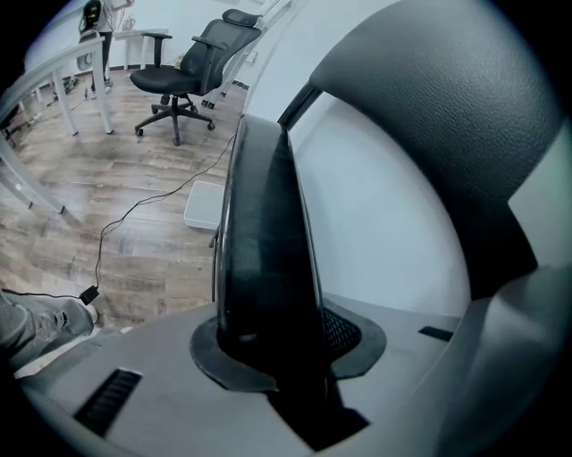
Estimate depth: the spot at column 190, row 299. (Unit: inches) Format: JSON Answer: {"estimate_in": 22}
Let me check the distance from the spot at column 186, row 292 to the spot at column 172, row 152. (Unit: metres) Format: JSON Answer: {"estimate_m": 0.96}
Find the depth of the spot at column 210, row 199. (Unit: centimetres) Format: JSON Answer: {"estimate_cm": 72}
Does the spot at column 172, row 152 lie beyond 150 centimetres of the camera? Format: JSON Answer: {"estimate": false}
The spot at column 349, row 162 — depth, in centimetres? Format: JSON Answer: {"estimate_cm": 10}
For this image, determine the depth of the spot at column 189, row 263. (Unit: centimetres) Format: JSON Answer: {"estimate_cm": 62}
